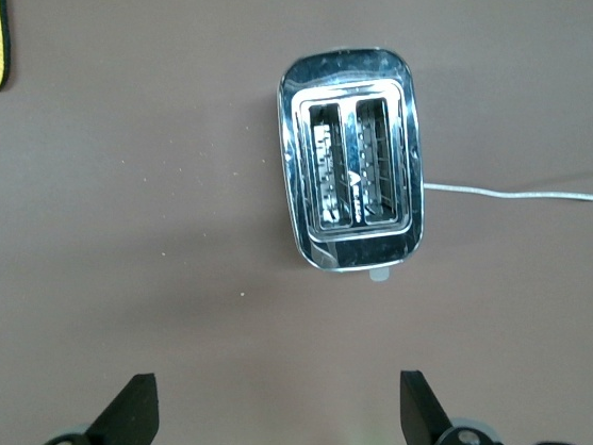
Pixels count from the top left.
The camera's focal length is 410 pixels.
Which lies at the greater depth: the spot at pixel (581,112) or the spot at pixel (113,415)?
a. the spot at pixel (113,415) b. the spot at pixel (581,112)
b
I'm wondering how far the spot at pixel (113,415) is from the spot at pixel (120,357).
a. 64.9 cm b. 18.6 cm c. 34.7 cm d. 121.4 cm
a
Tell me how far it is between the spot at pixel (581,112) and the spot at pixel (508,213).
a. 9.2 cm b. 18.4 cm
b
Give me the depth of the spot at pixel (71,269).
a. 67.5 cm b. 98.0 cm
a
Estimate how far from the lens the spot at pixel (508,213) is.
a. 265.2 cm b. 102.7 cm c. 165.1 cm d. 63.9 cm
d
What's the depth to the spot at pixel (120,357)?
a. 295.8 cm b. 69.7 cm c. 609.3 cm d. 143.6 cm
b
What depth would a depth sensor at the camera report for the spot at pixel (555,135)?
a. 33.7 cm b. 61.8 cm
b
What is the depth value of the spot at pixel (291,245)?
a. 191.3 cm b. 112.3 cm c. 65.9 cm
c
